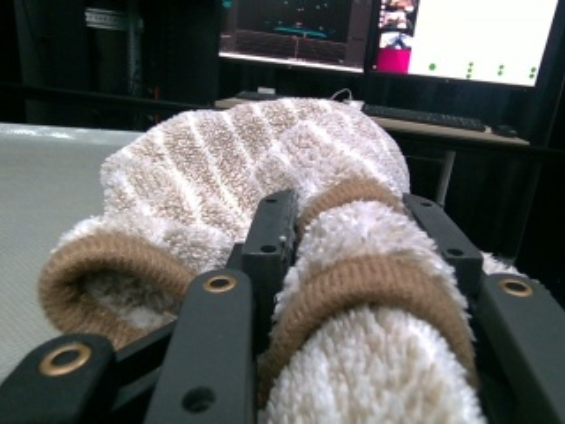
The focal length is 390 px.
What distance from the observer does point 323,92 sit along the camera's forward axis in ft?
5.282

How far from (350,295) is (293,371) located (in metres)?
0.016

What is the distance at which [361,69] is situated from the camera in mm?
1504

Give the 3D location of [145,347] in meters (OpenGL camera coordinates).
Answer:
(-0.025, -0.025, -0.072)

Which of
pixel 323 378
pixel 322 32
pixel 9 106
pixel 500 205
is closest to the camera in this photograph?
pixel 323 378

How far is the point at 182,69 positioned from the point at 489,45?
4.065 ft

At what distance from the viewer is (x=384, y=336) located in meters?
0.061

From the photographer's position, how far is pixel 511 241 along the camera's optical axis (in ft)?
6.150

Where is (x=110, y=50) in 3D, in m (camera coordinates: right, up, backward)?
(-0.804, 0.759, -1.862)

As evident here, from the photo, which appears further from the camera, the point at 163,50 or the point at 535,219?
the point at 163,50

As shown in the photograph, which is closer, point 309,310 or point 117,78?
point 309,310

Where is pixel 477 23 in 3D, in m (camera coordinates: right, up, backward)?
(0.681, 0.657, -1.280)

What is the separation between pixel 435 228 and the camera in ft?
0.290

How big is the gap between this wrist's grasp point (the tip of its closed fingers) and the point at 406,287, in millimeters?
46

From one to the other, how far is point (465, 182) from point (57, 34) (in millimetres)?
1746

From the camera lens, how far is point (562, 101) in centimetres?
96.2

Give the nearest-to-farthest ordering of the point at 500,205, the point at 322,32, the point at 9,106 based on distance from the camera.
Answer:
the point at 9,106
the point at 322,32
the point at 500,205

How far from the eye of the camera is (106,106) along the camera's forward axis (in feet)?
3.953

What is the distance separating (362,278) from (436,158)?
1715 mm

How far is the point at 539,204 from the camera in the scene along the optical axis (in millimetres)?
1038

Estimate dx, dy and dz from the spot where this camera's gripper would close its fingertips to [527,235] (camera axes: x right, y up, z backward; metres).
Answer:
(0.705, -0.064, -0.964)

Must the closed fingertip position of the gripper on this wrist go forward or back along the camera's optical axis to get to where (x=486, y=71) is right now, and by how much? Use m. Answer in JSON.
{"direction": "forward", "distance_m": 1.205}

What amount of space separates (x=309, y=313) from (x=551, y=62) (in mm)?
1562

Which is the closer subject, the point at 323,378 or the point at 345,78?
the point at 323,378

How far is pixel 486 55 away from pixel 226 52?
0.956 metres

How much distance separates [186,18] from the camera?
163.5 cm

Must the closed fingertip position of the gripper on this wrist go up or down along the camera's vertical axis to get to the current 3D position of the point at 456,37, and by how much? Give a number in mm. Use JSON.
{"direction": "up", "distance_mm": 630}
